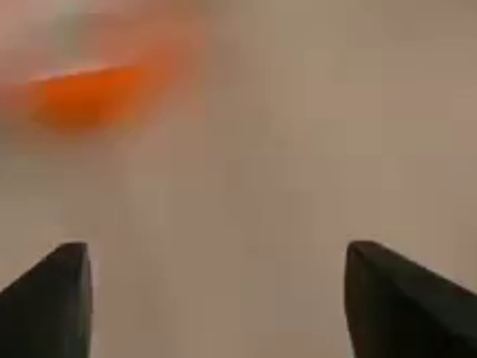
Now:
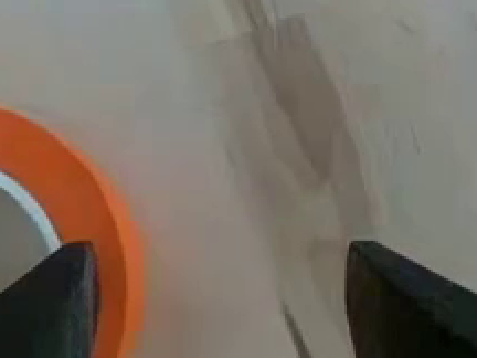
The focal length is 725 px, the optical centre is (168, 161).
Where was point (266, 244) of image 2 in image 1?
[194, 37]
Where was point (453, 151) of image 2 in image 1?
out of view
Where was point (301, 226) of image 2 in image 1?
[212, 30]
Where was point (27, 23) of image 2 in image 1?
out of view
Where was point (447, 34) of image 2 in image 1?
out of view
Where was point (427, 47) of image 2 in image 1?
out of view
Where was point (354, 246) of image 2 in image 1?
on the gripper
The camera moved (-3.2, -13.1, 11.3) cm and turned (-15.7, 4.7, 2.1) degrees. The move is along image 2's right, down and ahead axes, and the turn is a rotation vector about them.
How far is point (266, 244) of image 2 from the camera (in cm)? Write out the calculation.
In image 1: (194, 37)
Lens distortion: small
With the camera's turn undone = (194, 37) rotated by (15.7, -4.7, -2.1) degrees = (125, -183)
Parallax in y = -183 - 244 = -427 px
Pixels from centre = -183 - 161 = -344 px
Depth = (focal length * move down - pixels from centre * move ahead) / parallax = (725 * (-13.1) - (-344) * 11.3) / (-427) = (-9497.5 - (-3887.2)) / (-427) = -5610.3 / (-427) = 13.1 cm
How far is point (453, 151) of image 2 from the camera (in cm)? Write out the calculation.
In image 1: out of view, so can't triangulate
Estimated depth ≈ 13.1 cm
